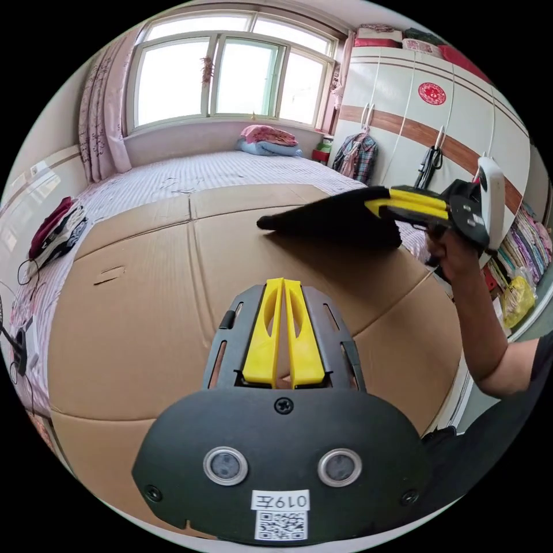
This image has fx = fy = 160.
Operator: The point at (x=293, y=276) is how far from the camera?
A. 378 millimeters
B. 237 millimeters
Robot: A
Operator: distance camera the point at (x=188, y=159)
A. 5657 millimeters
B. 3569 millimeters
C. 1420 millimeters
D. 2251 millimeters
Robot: C
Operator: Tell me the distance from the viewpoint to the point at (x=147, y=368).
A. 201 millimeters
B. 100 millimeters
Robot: A
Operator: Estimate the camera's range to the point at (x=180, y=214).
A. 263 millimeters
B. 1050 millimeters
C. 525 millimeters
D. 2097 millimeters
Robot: C
